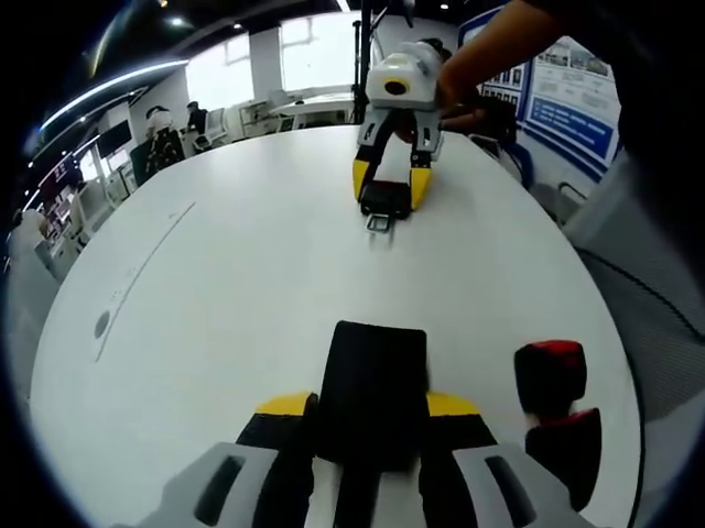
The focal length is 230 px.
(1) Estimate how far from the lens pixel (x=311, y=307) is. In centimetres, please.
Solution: 16.8 cm
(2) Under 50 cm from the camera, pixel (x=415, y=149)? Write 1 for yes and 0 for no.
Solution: 1
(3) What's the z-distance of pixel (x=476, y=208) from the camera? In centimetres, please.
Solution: 25.7 cm
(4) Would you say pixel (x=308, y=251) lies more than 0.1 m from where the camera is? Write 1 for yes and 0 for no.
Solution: 1
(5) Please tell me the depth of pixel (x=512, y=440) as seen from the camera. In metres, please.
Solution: 0.097 m
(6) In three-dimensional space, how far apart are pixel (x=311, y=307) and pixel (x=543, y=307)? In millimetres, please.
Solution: 198 mm
